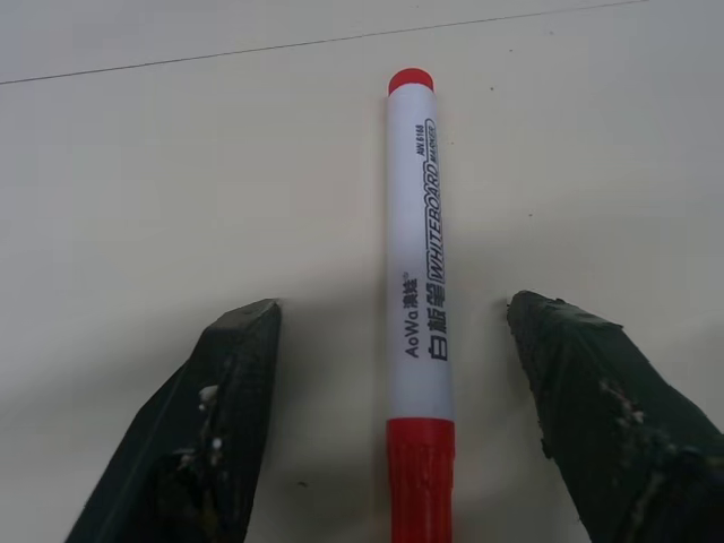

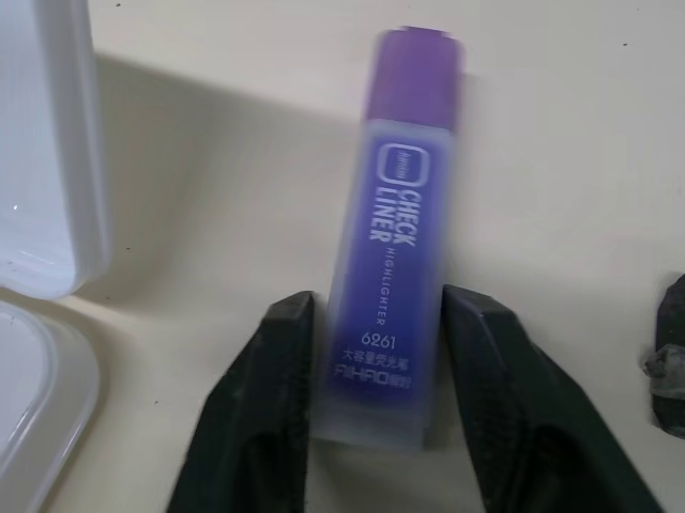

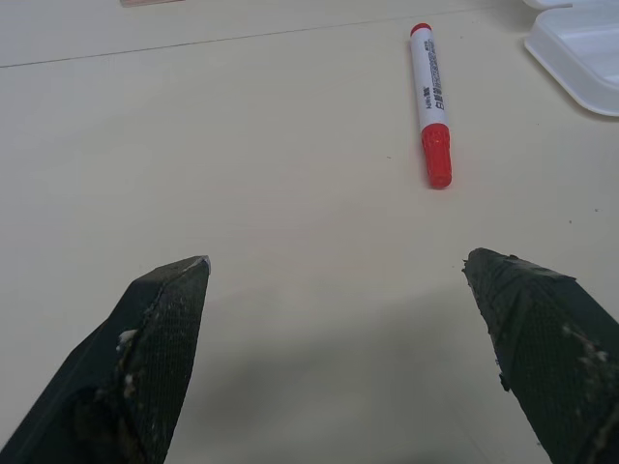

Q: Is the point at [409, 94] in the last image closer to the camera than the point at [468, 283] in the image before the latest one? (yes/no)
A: No.
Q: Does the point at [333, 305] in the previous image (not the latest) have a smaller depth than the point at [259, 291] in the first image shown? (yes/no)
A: Yes.
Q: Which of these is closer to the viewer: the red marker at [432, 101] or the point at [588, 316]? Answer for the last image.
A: The point at [588, 316].
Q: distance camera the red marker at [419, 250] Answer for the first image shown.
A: 0.102 meters.
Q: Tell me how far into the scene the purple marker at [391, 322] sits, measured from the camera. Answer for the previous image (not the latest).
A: 0.086 meters.
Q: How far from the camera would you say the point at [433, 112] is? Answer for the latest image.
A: 0.189 meters.
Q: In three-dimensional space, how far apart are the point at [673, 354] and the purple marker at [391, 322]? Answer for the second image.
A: 0.065 meters.
